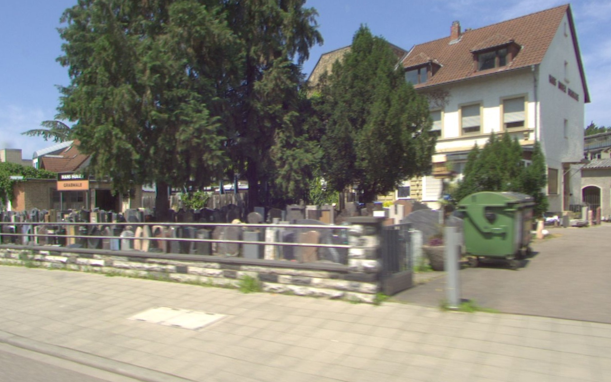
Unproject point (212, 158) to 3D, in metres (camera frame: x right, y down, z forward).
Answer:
(-2.69, -0.90, 12.62)

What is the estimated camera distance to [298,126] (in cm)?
1874

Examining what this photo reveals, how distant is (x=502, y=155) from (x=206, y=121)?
1048cm

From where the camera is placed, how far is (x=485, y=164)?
1608 cm

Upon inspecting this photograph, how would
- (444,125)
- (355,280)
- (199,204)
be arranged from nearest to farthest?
(355,280), (199,204), (444,125)

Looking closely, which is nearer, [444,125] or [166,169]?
[166,169]

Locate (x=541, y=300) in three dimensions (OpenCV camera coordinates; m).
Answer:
(3.24, 1.45, 6.25)

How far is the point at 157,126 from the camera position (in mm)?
12989

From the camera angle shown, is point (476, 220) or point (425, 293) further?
point (476, 220)

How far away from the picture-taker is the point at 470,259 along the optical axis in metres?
8.88

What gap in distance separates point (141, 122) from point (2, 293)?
21.3 feet

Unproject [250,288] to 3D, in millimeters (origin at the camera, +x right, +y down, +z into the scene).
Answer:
(-880, 1508, 7051)

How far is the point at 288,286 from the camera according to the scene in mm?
6801

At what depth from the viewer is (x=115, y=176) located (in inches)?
524

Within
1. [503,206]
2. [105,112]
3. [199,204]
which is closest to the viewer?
[503,206]

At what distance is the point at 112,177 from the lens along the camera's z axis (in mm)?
13595

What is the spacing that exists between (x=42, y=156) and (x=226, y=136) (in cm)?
5919

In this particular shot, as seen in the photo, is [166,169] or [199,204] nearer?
[166,169]

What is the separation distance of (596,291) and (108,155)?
11.3 meters

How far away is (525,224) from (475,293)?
13.1ft

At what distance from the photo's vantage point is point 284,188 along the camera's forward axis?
1725cm

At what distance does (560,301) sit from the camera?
241 inches

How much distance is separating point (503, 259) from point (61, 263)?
9.23 meters
